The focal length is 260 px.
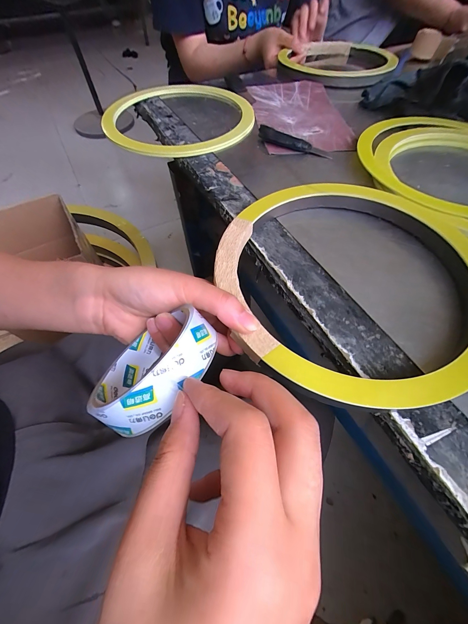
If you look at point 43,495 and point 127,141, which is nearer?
point 43,495

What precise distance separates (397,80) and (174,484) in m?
0.579

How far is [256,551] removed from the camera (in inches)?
2.95

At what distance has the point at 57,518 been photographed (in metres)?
0.228

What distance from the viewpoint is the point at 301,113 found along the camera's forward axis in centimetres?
39.8

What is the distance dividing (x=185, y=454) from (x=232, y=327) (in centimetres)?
8.9

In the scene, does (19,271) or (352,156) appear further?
(352,156)

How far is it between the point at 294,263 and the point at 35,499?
0.315 m

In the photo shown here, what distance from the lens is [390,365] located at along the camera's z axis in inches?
7.46

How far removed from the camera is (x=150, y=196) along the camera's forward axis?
175.1 centimetres

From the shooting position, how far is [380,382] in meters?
0.165

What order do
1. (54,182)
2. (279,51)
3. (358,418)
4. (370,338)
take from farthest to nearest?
(54,182)
(279,51)
(358,418)
(370,338)

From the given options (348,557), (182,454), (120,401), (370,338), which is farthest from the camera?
(348,557)

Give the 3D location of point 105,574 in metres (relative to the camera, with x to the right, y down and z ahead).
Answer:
(-0.117, 0.238, 0.232)

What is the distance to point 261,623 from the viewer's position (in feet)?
0.230

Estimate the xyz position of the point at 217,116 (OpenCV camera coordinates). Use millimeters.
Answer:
(-26, -304, 398)

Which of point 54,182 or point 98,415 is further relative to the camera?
point 54,182

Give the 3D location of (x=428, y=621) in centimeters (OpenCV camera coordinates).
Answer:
(46.0, 73.1, 60.4)

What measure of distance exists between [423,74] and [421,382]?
0.486 m

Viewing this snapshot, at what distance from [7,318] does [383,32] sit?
4.467 ft

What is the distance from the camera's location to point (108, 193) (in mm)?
1815

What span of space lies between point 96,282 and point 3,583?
0.818ft

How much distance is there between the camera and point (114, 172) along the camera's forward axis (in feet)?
5.779
